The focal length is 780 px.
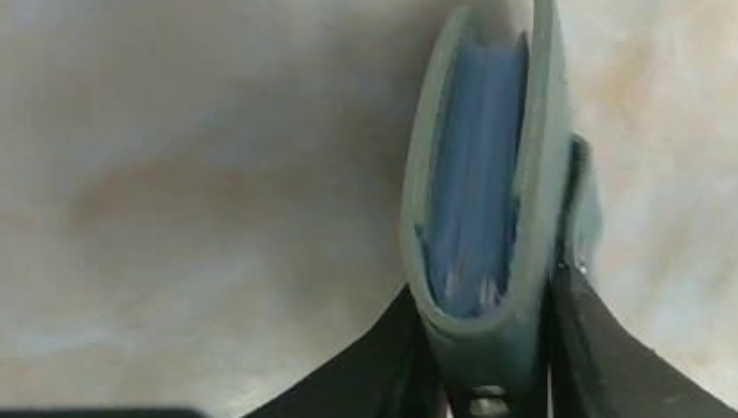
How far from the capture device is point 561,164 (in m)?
0.121

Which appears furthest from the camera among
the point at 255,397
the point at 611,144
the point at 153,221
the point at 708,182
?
the point at 708,182

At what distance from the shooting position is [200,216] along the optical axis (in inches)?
5.30

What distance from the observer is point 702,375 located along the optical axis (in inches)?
10.95

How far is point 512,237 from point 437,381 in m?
0.025

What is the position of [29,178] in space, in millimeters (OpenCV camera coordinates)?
(-47, -4, 117)

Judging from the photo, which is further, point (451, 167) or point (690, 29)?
point (690, 29)

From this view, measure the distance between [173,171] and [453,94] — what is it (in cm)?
4.6

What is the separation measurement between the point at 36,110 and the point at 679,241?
184 mm

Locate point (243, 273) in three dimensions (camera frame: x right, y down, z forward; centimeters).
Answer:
(-2.2, 1.1, 14.4)

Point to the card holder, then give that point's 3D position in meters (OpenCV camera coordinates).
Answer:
(543, 149), at (0.025, -0.008, 0.109)

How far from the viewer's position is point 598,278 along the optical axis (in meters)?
0.211

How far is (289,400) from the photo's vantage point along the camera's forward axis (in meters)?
0.086

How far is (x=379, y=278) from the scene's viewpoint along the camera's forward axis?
0.537ft

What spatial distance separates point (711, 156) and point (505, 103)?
0.133 m

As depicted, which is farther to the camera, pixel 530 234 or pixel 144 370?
pixel 144 370

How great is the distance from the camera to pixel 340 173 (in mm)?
147

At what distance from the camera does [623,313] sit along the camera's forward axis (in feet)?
0.742
